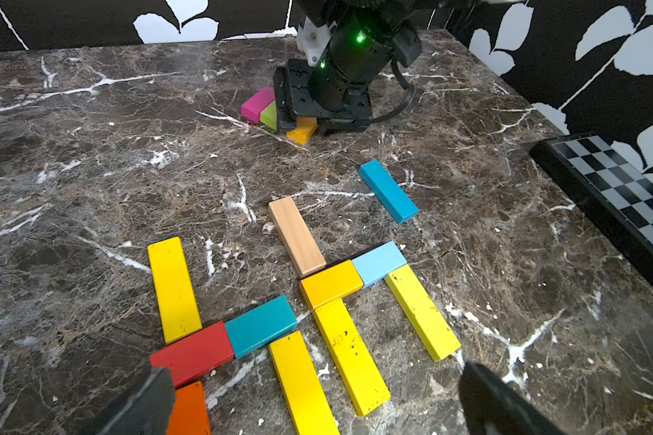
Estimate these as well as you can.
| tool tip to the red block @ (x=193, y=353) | 0.187 metres |
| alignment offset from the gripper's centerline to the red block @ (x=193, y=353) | 0.097 metres to the left, 0.120 metres down |
